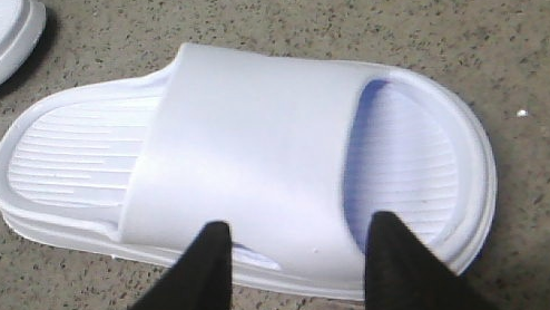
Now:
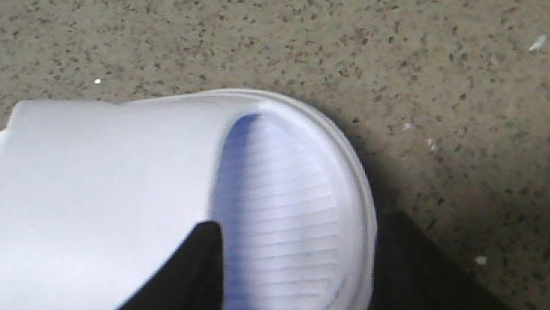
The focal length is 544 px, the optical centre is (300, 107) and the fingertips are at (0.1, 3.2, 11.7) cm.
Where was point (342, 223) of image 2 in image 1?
[461, 177]
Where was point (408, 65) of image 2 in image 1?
[527, 61]
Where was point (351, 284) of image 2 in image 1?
[469, 224]
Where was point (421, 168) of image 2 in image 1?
[533, 150]
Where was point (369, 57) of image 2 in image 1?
[489, 51]
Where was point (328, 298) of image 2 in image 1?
[445, 233]
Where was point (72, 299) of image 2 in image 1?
[222, 197]
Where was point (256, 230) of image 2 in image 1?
[377, 178]
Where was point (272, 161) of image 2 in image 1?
[396, 123]
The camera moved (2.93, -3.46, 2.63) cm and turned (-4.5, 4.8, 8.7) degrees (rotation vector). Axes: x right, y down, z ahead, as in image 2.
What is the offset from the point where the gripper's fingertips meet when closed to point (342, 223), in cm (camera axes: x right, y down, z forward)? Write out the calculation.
Match in image 1: (461, 177)
Lens distortion: small
With the camera's turn undone = (461, 177) rotated by (4.5, -4.8, -8.7) degrees = (417, 112)
Shift in y = 112 - 223 = -111 px
Pixels from centre = 112 - 107 = 5 px
Depth = (focal length · move down - pixels from centre · move ahead) / shift = (544 · (-3.46) - 5 · 2.63) / (-111) = (-1882.24 - 13.15) / (-111) = -1895.39 / (-111) = 17.1 cm
Right of the camera = (x - centre x) · depth / focal length = (342 - 300) · 17.1 / 544 = 1.3 cm
Down from the camera = (y - centre y) · depth / focal length = (223 - 107) · 17.1 / 544 = 3.6 cm
Offset = (right, down, depth) - fingertips = (1.3, 3.6, 17.1) - (0.1, 3.2, 11.7) = (1.2, 0.4, 5.4) cm
Between the fingers? no
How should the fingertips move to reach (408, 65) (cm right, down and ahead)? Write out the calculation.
Match in image 1: (527, 61)
Lens distortion: small
With the camera's turn undone = (527, 61) rotated by (4.5, -4.8, -8.7) degrees = (465, -10)
Shift in y = -10 - 65 = -75 px
Pixels from centre = -10 - 107 = -117 px
Depth = (focal length · move down - pixels from centre · move ahead) / shift = (544 · (-3.46) - (-117) · 2.63) / (-75) = (-1882.24 - (-307.71)) / (-75) = -1574.53 / (-75) = 21.0 cm
Right of the camera = (x - centre x) · depth / focal length = (408 - 300) · 21.0 / 544 = 4.2 cm
Down from the camera = (y - centre y) · depth / focal length = (65 - 107) · 21.0 / 544 = -1.6 cm
Offset = (right, down, depth) - fingertips = (4.2, -1.6, 21.0) - (0.1, 3.2, 11.7) = (4.1, -4.8, 9.3) cm
Between the fingers? no
